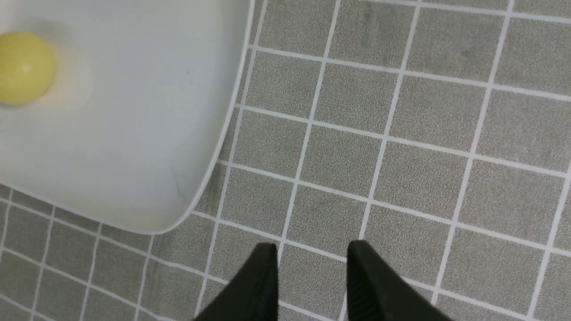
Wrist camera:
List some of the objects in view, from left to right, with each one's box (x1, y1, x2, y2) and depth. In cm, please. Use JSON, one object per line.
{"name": "yellow ball", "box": [0, 32, 56, 105], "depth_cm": 28.9}
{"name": "white plastic tray", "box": [0, 0, 253, 234], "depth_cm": 29.7}

